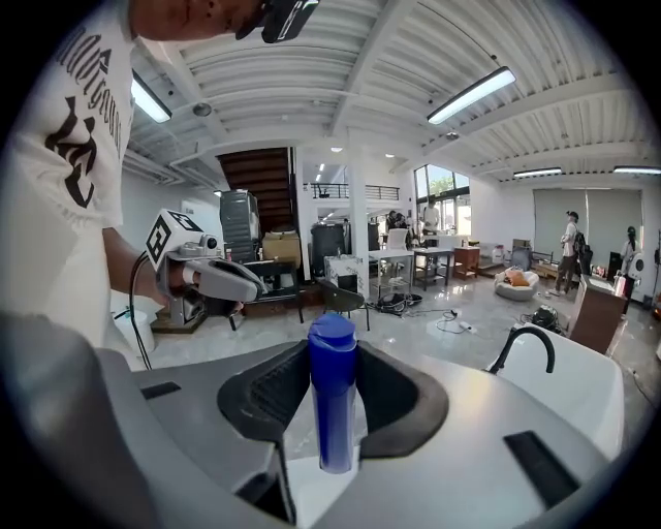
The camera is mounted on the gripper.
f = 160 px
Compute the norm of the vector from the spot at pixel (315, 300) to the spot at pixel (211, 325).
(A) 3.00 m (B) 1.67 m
(B)
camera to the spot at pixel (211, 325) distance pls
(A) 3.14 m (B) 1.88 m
(B)
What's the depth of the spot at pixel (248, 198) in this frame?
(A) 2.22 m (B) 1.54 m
(A)
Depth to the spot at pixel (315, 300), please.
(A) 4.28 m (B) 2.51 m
(B)
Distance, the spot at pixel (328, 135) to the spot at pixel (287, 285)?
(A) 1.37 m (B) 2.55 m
(B)
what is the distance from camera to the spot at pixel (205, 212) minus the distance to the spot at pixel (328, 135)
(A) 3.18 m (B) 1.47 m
(B)
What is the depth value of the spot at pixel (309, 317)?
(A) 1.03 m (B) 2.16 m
(B)
